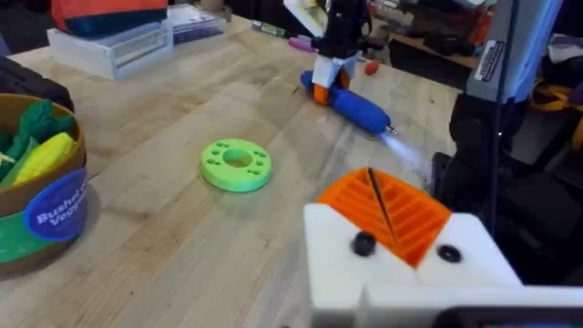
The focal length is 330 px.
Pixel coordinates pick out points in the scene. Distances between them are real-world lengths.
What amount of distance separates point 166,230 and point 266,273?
0.364 ft

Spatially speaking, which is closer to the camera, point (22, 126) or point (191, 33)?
point (22, 126)

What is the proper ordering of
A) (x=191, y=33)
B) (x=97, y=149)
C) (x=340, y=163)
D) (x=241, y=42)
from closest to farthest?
(x=97, y=149) → (x=340, y=163) → (x=191, y=33) → (x=241, y=42)

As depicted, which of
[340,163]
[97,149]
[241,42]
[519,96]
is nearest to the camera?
[519,96]

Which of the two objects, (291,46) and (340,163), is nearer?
(340,163)

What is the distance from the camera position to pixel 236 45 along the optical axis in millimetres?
787

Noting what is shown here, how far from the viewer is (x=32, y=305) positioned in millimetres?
256

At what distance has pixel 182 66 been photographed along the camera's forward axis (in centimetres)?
63.9

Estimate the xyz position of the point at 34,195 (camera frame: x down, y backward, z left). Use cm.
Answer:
(2.0, -23.3, 17.9)

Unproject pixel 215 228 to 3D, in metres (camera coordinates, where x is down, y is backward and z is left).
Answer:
(0.064, -0.351, 0.078)

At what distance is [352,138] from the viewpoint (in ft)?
1.828

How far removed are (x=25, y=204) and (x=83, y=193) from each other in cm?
5.9

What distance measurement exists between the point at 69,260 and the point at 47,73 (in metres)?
0.374

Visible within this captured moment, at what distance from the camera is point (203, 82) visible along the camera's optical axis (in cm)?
60.3

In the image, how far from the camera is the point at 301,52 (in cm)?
84.3

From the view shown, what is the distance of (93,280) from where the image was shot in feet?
0.921

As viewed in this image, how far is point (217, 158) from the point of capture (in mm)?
410

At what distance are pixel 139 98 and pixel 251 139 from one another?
0.191 meters

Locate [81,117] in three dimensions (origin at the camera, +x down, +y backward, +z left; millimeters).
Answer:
(-68, -451, 282)

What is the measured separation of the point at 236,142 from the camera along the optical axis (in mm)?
444

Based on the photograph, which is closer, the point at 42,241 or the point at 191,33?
the point at 42,241

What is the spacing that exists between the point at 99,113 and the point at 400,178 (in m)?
0.442

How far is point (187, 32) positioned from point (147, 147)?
0.398 m
